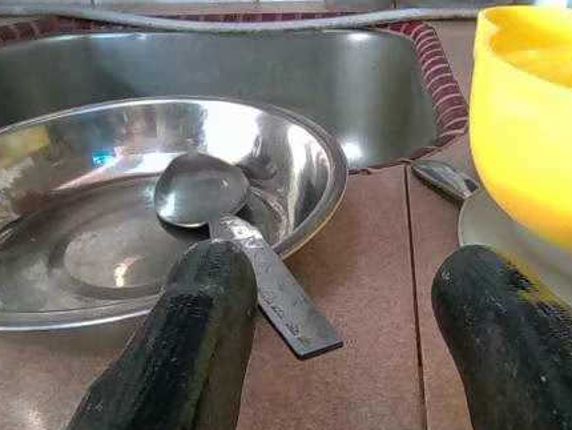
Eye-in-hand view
d(the surface at [80, 222], the surface at [270, 304]) - 10.7 cm
camera range gap the surface at [3, 282] over the surface at [270, 304] - 4.2 cm
distance from camera to the surface at [483, 97] - 13.8 cm
line length the surface at [3, 282] to the surface at [342, 412] - 11.9 cm
